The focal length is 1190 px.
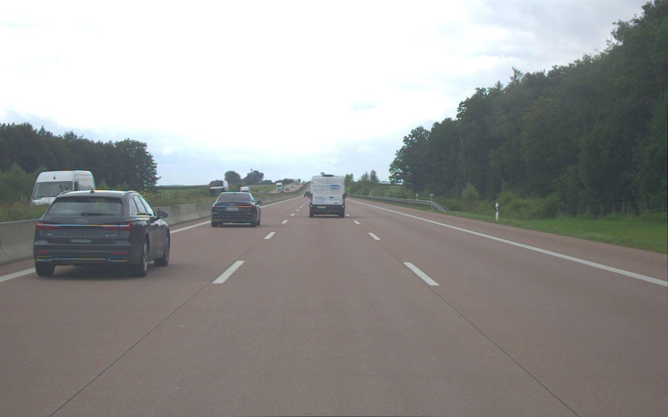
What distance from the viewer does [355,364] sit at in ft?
34.4

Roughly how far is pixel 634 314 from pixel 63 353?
293 inches

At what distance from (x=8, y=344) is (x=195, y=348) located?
1.82 metres

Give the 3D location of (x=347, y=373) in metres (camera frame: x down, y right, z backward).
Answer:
(1.41, 0.13, -10.02)

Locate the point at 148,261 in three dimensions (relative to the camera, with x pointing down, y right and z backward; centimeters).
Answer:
(94, -301, -1956)

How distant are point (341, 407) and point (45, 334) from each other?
4.86 metres

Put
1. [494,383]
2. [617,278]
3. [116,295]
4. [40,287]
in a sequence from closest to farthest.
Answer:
[494,383] → [116,295] → [40,287] → [617,278]

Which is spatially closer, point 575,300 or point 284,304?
point 284,304

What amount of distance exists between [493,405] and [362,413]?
1.02 m

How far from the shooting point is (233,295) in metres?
17.2

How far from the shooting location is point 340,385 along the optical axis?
30.8 ft

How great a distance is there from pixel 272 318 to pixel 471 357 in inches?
142

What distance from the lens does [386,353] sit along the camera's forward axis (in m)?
11.2

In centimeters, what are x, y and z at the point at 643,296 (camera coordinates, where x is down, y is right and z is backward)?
(136, 463, -1771)

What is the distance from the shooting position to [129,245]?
17.7 meters

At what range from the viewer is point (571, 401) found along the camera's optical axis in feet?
28.7

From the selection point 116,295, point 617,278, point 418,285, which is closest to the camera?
point 116,295

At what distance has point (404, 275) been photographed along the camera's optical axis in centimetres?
2159

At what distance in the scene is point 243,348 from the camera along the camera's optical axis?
11.5 meters

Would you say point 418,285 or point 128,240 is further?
point 418,285

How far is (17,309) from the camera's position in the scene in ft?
49.5

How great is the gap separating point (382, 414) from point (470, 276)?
1354 centimetres

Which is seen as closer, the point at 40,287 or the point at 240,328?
the point at 240,328
